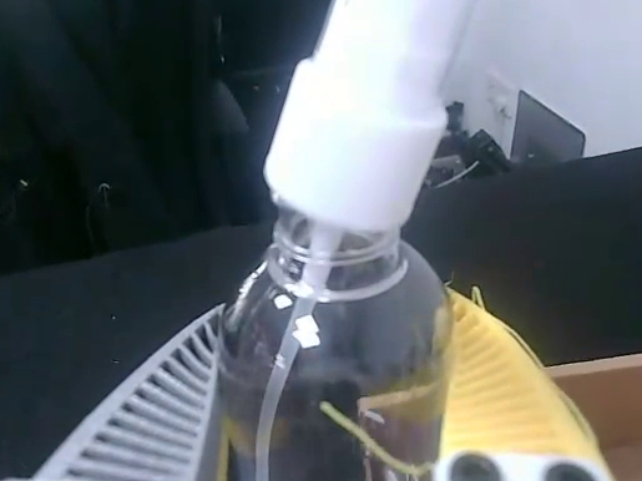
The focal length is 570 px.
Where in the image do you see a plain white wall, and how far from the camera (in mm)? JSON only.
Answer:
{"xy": [601, 33], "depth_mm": 1092}

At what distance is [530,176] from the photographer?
469 millimetres

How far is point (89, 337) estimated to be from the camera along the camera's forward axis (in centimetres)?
36.0

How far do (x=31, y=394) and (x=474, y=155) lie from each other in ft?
4.893

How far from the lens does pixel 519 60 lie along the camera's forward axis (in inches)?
54.87

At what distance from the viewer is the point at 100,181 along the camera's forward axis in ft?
1.932

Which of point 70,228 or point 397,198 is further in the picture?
point 70,228

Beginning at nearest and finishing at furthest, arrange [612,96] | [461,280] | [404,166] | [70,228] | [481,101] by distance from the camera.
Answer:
[404,166]
[461,280]
[70,228]
[612,96]
[481,101]

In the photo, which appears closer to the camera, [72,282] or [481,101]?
[72,282]

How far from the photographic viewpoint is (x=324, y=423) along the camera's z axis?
93 mm

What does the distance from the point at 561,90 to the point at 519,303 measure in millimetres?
1078

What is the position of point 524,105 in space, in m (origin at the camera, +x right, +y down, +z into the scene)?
(0.520, -0.346, 1.424)

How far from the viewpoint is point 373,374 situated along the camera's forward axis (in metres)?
0.091

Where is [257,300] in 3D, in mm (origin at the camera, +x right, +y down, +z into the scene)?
(-11, 10, 98)

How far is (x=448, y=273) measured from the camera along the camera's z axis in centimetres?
37.6

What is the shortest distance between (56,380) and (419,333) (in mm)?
297

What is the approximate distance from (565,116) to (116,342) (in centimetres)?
119.4

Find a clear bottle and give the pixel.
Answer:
(324, 344)

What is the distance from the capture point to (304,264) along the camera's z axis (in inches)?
3.63
